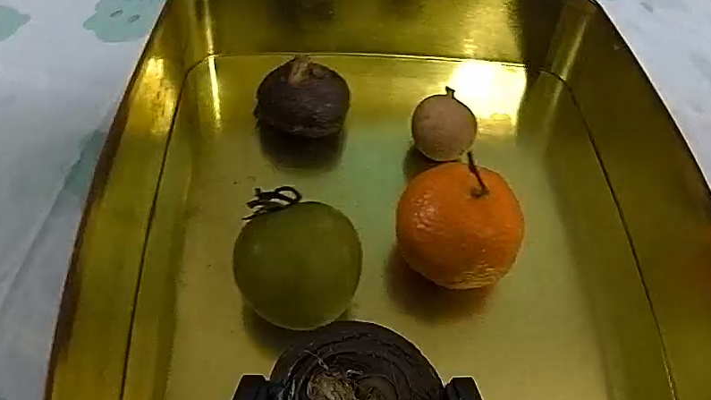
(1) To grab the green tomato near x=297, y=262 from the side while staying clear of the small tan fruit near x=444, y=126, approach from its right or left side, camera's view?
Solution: left
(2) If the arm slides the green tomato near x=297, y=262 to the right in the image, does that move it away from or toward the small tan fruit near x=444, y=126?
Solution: toward
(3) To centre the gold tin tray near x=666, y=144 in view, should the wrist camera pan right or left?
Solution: right
